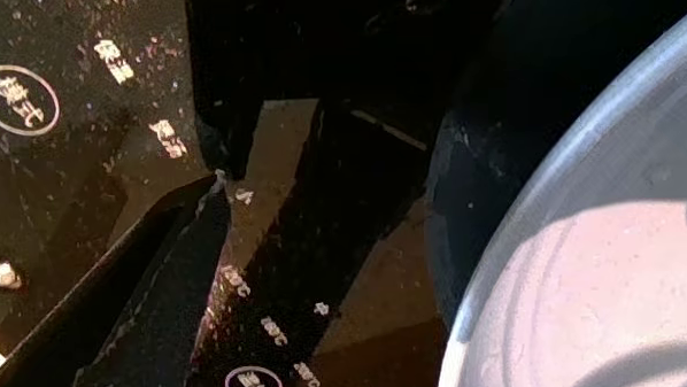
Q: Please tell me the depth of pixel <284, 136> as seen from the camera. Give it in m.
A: 0.130
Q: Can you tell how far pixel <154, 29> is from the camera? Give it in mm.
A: 120
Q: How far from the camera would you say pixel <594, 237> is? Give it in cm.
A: 13.8
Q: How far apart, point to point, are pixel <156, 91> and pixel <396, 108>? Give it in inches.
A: 1.5
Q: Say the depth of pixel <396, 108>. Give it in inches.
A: 5.0
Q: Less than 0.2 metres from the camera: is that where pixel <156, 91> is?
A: Yes.
